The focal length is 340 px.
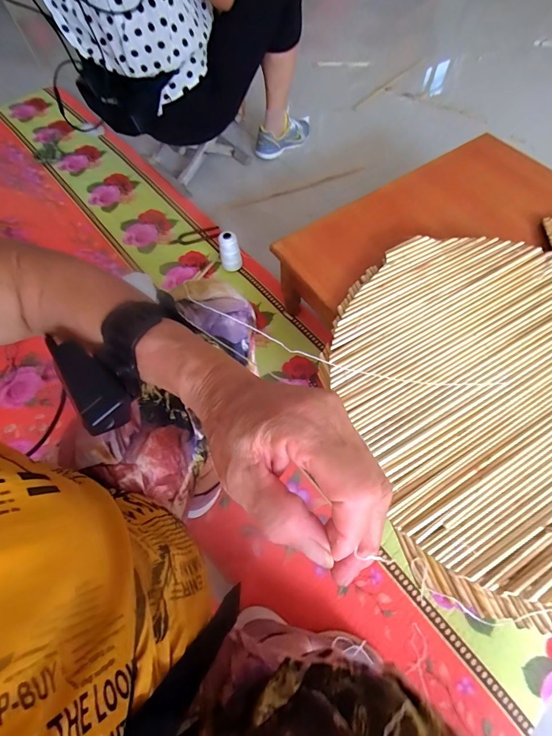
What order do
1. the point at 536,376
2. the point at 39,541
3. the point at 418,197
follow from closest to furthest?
the point at 39,541, the point at 536,376, the point at 418,197

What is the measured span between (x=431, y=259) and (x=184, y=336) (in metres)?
0.532

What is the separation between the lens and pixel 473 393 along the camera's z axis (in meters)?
0.509

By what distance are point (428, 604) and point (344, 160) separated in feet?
4.038

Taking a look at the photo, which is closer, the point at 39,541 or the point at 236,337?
the point at 39,541

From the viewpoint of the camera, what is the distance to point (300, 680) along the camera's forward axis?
0.996 feet

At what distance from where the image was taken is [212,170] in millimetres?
1020

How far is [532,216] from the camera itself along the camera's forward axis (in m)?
0.663

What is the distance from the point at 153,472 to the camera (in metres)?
0.400

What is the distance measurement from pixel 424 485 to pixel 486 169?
700mm

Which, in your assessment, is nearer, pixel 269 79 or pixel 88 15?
pixel 88 15

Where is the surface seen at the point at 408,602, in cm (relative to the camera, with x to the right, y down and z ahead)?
(23.3, 40.8, 60.2)

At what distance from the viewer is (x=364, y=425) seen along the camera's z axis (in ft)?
1.673

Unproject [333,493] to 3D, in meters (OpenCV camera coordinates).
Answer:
(0.026, 0.055, 0.153)

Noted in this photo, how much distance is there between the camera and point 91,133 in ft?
3.224

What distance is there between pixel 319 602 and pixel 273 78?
48.16 inches

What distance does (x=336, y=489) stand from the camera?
153 millimetres

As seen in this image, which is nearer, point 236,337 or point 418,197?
point 236,337

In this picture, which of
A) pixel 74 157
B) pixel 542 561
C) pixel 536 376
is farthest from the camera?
pixel 74 157

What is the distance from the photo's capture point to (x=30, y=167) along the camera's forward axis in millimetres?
1015

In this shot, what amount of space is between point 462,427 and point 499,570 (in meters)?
0.178

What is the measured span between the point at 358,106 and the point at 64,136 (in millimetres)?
1006

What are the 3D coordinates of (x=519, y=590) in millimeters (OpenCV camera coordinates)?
(293, 265, 404)
